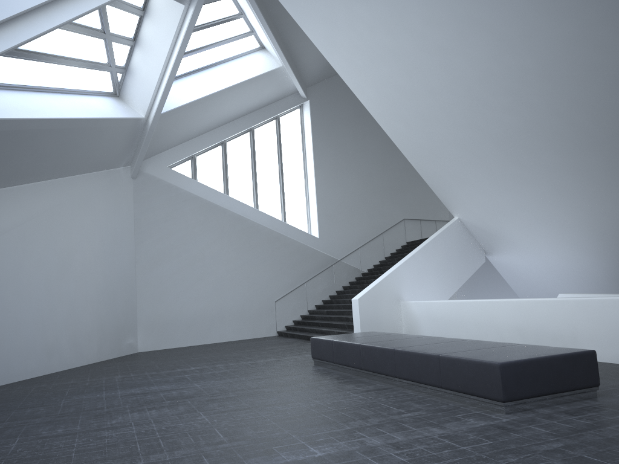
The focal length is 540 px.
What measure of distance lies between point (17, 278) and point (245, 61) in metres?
10.9

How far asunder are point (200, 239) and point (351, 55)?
28.0 feet

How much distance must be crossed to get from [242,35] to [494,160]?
974 cm

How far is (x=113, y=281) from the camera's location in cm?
1585

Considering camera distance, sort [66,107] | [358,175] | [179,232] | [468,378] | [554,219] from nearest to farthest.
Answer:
[468,378]
[66,107]
[554,219]
[179,232]
[358,175]

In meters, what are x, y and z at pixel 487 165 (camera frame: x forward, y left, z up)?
(13.69, -4.55, 1.71)

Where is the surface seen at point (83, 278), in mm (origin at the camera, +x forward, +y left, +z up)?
(14364, 6066, -1239)

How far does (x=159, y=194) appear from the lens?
709 inches

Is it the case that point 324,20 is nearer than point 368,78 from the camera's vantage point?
Yes

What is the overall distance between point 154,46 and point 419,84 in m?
7.20

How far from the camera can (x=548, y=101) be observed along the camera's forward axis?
10023 millimetres

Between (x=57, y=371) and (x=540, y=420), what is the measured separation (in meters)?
11.4

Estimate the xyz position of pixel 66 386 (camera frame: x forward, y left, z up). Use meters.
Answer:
(10.36, 4.69, -3.00)

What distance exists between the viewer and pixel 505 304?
11.2 metres

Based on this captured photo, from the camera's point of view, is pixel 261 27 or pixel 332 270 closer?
pixel 261 27

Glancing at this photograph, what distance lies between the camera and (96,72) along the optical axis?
14167mm

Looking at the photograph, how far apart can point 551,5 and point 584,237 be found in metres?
7.32

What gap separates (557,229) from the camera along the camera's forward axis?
46.6 ft

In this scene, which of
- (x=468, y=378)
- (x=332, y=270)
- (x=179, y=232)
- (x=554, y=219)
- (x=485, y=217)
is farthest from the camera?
(x=332, y=270)

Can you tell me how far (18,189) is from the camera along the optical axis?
12.5 metres

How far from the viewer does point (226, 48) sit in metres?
18.2

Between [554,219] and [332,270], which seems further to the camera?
[332,270]

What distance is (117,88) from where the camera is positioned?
50.9 ft
